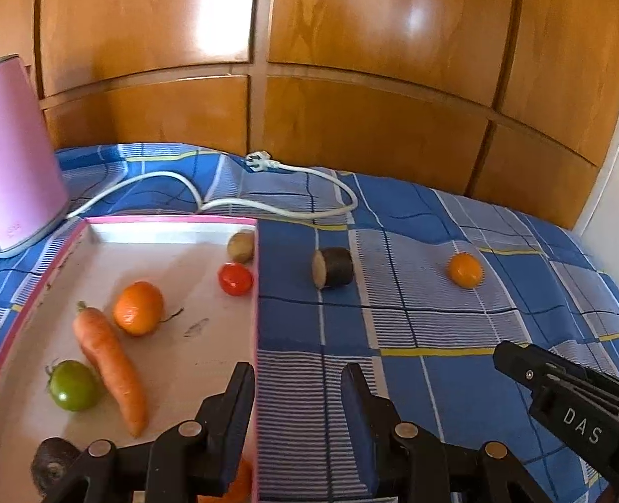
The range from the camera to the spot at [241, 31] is 0.335 m.
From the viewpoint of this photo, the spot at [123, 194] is 0.351 m away.
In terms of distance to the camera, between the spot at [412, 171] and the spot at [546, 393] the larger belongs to the spot at [412, 171].
